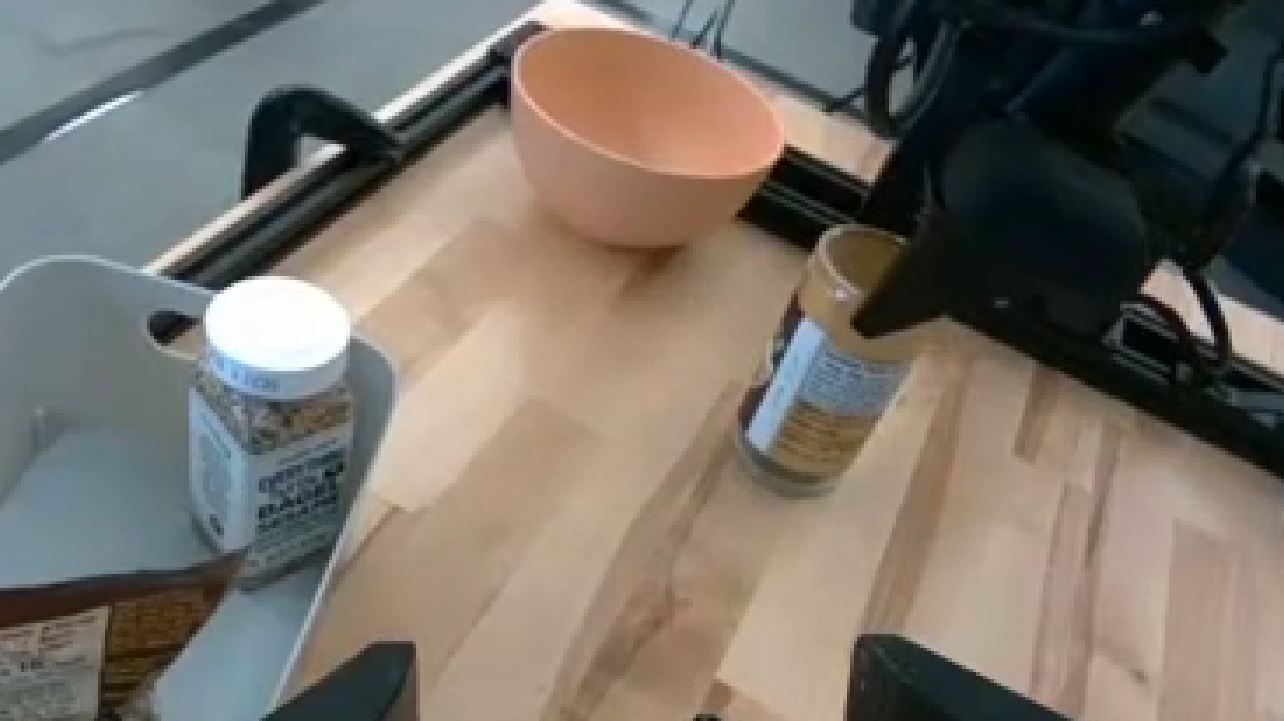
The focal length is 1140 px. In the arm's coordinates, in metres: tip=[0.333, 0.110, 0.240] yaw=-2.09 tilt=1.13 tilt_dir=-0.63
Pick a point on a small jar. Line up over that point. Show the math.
Small jar: pixel (274, 421)
Spot straight below the gripper: below the picture
Offset right in the picture ≈ -0.059 m
Offset up in the picture ≈ 0.200 m
Picture right, in the arm's axes = (cos(yaw), sin(yaw)) = (cos(-2.09), sin(-2.09)) = (-0.496, -0.868)
Picture up, in the arm's axes = (-sin(yaw), cos(yaw)) = (0.868, -0.496)
Move = offset right × picture right + offset up × picture up = -0.059 × (-0.496, -0.868) + 0.200 × (0.868, -0.496) = (0.203, -0.048) m
Target = tip + move = (0.333, 0.110) + (0.203, -0.048) = (0.536, 0.062) m
Length of the move = √(0.203² + (-0.048)²) = 0.209 m
Lined up to begin with (within 0.02 m)? 0.209 ≥ 0.02, so no
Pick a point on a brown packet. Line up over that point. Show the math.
Brown packet: pixel (54, 670)
Spot straight below the gripper: below the picture
Offset right in the picture ≈ -0.097 m
Offset up in the picture ≈ 0.102 m
Picture right, in the arm's axes = (cos(yaw), sin(yaw)) = (cos(-2.09), sin(-2.09)) = (-0.496, -0.868)
Picture up, in the arm's axes = (-sin(yaw), cos(yaw)) = (0.868, -0.496)
Move = offset right × picture right + offset up × picture up = -0.097 × (-0.496, -0.868) + 0.102 × (0.868, -0.496) = (0.137, 0.034) m
Target = tip + move = (0.333, 0.110) + (0.137, 0.034) = (0.470, 0.144) m
Length of the move = √(0.137² + 0.034²) = 0.141 m
Lined up to begin with (within 0.02 m)? 0.141 ≥ 0.02, so no
